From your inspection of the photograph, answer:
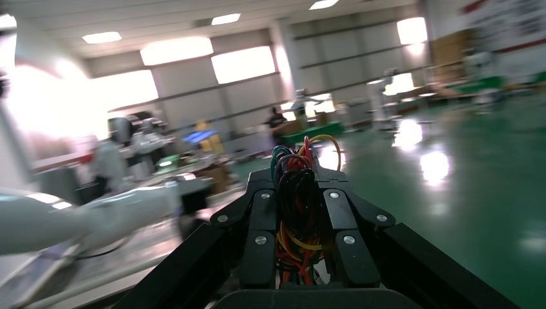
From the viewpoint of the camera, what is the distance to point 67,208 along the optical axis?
0.492 metres

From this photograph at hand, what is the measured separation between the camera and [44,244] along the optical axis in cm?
45.5

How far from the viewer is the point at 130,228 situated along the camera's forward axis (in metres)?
0.566

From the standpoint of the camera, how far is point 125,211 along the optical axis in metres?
0.555

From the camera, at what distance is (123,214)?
0.553 meters
